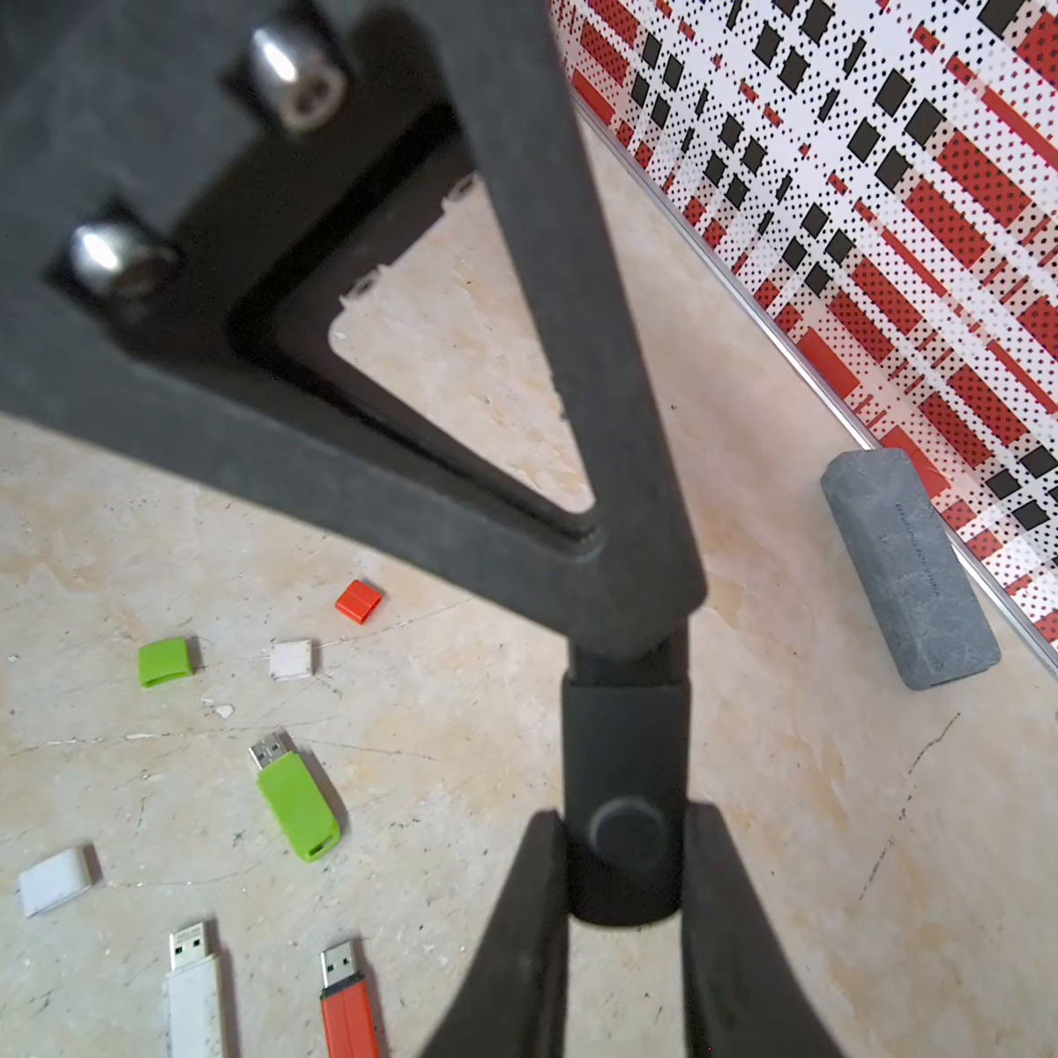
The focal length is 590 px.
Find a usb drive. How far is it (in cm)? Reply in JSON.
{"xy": [292, 795], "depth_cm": 26.4}
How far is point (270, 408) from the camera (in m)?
0.057
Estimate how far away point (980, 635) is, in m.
0.399
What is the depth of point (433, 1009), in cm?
25.4
